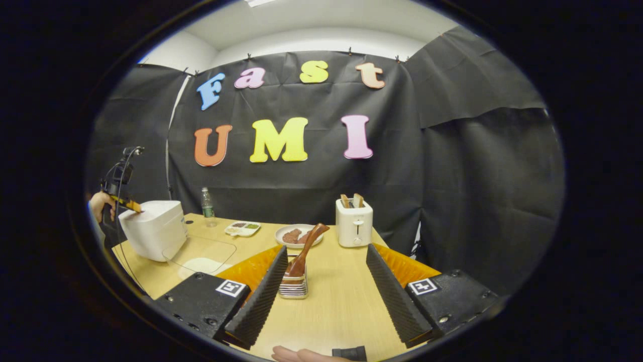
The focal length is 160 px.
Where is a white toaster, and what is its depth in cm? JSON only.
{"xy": [353, 219], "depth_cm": 54.0}
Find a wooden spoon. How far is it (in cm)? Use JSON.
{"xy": [295, 269], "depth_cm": 30.8}
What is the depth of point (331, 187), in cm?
92.5
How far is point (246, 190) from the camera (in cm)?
90.2
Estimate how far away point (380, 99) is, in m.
0.866
